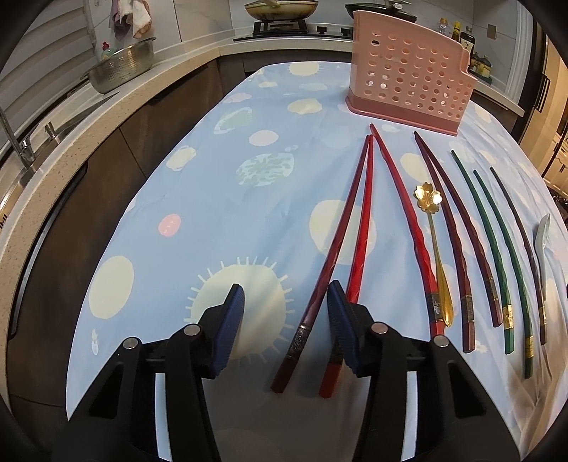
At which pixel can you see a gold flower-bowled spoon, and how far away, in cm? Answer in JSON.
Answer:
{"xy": [435, 245], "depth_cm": 13.7}

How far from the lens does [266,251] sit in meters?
0.141

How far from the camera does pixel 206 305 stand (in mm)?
122

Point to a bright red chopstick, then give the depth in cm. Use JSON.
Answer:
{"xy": [360, 227], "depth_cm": 14.8}

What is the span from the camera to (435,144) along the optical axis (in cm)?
21.7

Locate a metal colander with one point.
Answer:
(121, 68)

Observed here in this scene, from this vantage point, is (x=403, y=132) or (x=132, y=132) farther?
(x=132, y=132)

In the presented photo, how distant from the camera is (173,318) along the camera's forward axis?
11.7 centimetres

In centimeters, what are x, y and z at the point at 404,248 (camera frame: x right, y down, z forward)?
(8.5, 1.2, 13.8)

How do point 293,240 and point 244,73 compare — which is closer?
point 293,240

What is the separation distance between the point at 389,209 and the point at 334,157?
0.072 m

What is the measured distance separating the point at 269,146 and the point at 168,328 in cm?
18.3

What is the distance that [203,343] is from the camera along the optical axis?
71mm

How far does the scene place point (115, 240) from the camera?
0.500 ft

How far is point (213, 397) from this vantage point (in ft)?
0.296

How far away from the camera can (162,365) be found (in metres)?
0.060

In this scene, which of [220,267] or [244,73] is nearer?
[220,267]

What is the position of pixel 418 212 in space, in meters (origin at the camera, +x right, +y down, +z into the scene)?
(0.110, -0.015, 0.155)

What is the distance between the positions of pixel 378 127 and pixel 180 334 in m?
0.280

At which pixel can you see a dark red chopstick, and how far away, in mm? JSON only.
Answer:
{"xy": [327, 263], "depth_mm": 135}

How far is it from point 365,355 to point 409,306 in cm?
6.9
